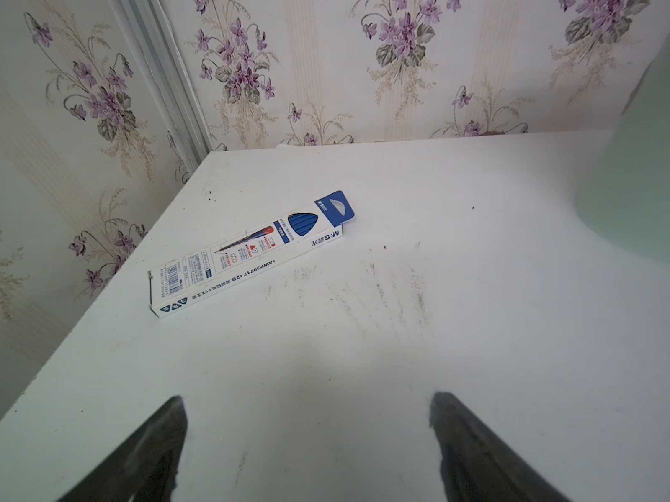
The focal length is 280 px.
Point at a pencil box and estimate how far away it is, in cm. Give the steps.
Position in the image: (250, 257)
Endpoints: (149, 296), (350, 206)
Apparent span = √((350 − 149)² + (296 − 206)²) = 220 px
Actual span ≈ 19.8 cm
Depth = focal length × actual span ÷ apparent span = 280 × 19.8 ÷ 220 = 25.2 cm
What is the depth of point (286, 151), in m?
0.417
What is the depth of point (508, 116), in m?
0.374
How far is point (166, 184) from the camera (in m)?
0.429
